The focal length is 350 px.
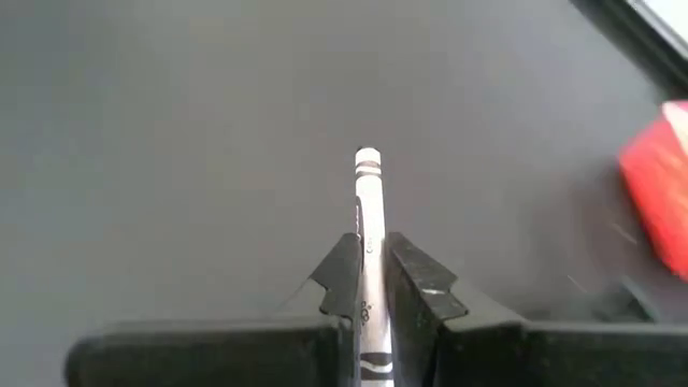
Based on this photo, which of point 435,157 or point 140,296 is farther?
point 435,157

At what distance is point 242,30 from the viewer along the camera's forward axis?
28.9 centimetres

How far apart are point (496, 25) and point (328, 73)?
168mm

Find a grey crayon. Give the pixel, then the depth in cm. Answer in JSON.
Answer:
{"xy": [369, 215], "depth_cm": 10.9}

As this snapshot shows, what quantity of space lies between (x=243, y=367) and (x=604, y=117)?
1.183 feet

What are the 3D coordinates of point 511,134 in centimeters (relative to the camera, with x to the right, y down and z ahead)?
(13.6, -4.6, 28.1)

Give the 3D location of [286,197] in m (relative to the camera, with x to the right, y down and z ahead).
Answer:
(-0.040, 0.004, 0.244)

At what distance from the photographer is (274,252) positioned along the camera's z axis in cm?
23.1

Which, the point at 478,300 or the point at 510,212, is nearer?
the point at 478,300

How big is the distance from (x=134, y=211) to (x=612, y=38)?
43.7 centimetres

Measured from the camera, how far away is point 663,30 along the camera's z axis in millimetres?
320

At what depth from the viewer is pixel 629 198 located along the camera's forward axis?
27.1 cm

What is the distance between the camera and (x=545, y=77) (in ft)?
1.001

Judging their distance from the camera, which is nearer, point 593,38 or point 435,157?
point 435,157

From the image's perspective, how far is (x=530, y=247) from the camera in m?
0.249

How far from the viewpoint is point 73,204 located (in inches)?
8.97

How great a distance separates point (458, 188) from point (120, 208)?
0.773 ft

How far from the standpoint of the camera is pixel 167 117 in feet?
0.838
